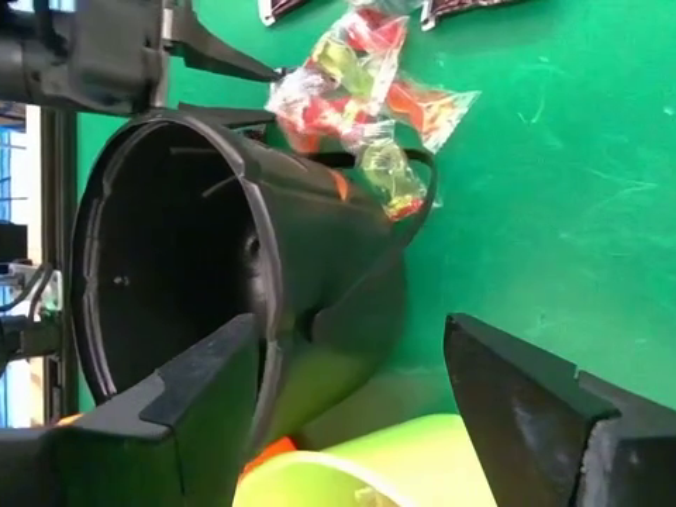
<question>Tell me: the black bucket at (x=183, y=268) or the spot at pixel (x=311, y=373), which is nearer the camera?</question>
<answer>spot at pixel (x=311, y=373)</answer>
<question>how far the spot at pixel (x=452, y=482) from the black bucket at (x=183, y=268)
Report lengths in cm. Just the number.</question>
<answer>21.5</answer>
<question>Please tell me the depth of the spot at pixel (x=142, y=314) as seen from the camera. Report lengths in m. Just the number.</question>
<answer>0.287</answer>
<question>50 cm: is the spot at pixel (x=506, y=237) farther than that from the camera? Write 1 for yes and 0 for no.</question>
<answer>0</answer>
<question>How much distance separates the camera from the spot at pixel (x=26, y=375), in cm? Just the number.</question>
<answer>67.3</answer>
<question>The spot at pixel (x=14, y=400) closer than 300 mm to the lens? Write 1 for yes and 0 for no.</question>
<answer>0</answer>
